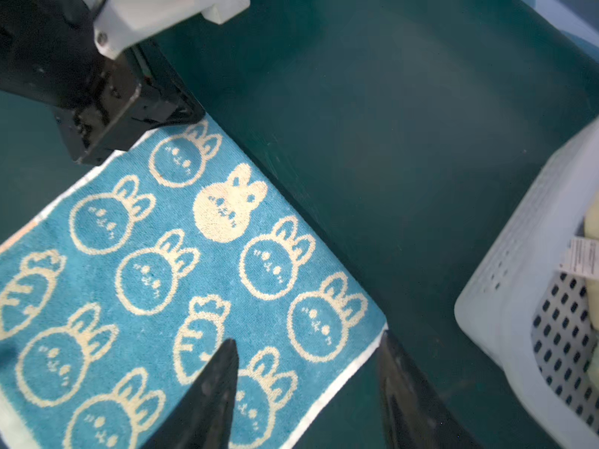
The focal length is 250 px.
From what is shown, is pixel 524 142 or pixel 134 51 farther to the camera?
pixel 524 142

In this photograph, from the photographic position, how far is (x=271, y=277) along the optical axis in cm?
21.5

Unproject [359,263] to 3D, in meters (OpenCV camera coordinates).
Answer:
(0.052, 0.031, 0.221)

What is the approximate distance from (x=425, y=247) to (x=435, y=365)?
0.09 meters

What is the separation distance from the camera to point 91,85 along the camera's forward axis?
139 mm

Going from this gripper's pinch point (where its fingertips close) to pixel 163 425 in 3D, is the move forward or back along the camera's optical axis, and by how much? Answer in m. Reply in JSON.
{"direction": "back", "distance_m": 0.035}

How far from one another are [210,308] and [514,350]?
0.19 metres

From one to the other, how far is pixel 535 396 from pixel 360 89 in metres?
0.24

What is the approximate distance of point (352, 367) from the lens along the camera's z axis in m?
0.21

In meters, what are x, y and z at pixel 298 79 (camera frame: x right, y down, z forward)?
(-0.001, -0.139, 0.249)

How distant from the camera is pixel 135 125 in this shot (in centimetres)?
14.9

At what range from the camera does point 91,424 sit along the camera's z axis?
19.1 centimetres

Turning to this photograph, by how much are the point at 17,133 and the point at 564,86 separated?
21.57 inches

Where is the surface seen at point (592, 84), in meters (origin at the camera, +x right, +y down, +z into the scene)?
(0.317, -0.142, 0.266)

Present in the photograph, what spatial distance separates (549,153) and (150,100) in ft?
1.15

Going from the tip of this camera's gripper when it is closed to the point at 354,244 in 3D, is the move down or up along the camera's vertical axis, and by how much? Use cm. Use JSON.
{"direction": "up", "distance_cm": 2.9}

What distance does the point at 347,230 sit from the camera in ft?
0.74

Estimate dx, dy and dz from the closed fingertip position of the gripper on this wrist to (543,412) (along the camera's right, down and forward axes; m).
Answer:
(0.106, 0.030, 0.016)

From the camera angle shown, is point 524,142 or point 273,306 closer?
point 273,306

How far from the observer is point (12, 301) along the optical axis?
0.661 ft

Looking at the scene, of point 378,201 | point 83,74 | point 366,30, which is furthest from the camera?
point 366,30

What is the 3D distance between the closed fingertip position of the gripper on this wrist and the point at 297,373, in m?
0.12

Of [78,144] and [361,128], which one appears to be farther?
[361,128]

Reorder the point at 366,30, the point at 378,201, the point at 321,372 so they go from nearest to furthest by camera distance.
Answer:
1. the point at 321,372
2. the point at 378,201
3. the point at 366,30

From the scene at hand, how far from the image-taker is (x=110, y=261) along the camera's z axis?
0.21 m

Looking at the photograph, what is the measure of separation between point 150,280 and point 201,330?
5.8cm

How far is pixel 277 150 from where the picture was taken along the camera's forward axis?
0.23 metres
